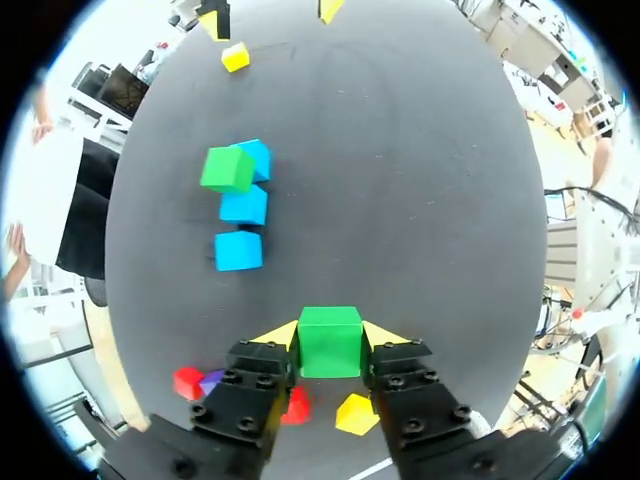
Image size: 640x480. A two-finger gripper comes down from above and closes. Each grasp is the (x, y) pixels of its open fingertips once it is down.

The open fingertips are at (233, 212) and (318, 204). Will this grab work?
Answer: No

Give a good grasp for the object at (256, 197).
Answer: [[201, 204], [282, 150]]

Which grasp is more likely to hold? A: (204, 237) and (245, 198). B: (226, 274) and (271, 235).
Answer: B

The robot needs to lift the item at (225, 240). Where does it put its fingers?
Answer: [[211, 247], [283, 257]]

